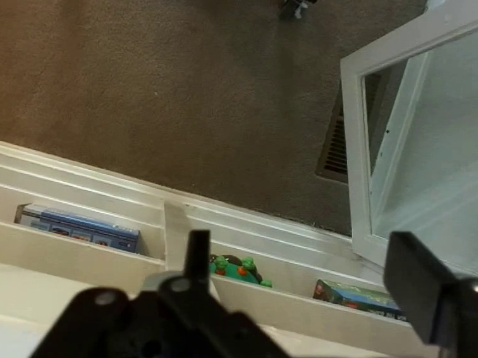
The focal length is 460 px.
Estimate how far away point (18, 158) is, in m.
1.125
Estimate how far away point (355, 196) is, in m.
1.194
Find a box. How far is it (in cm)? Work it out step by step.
Location: (45, 218)
Edge pixels: (16, 211), (137, 241)
Span in the image = √((137 - 16)² + (241 - 211)²) = 125 px
Actual span ≈ 20.2 cm
Depth = focal length · actual span / span in the image = 460 · 20.2 / 125 = 74.3 cm
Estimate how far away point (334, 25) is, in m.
1.220
